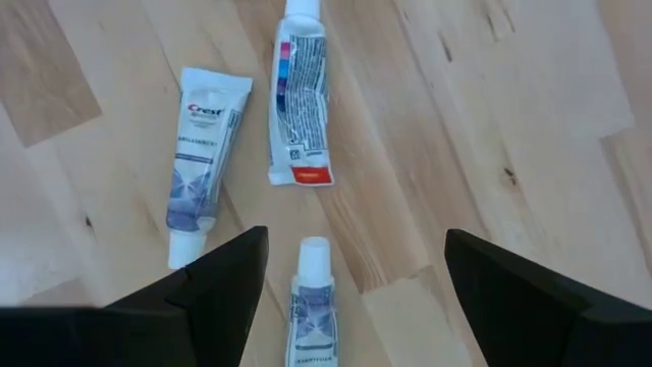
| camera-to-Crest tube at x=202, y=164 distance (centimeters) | 16 |
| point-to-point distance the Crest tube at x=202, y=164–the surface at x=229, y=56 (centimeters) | 6 |
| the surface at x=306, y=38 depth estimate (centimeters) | 16 |
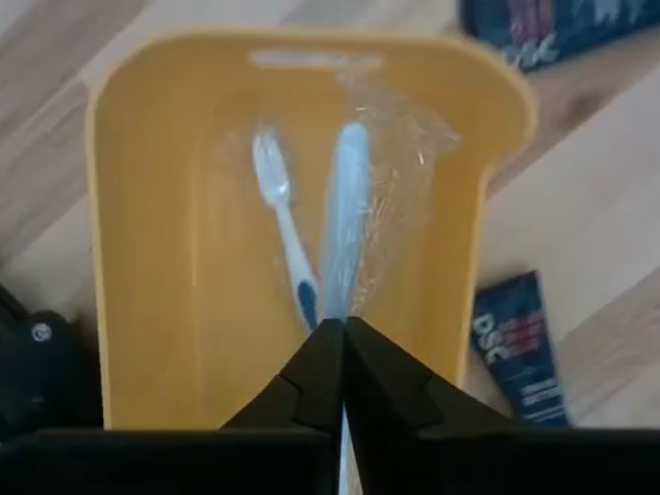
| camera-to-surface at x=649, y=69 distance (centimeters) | 23 |
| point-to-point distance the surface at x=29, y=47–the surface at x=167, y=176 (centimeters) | 9 |
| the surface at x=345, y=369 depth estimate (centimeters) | 9 |
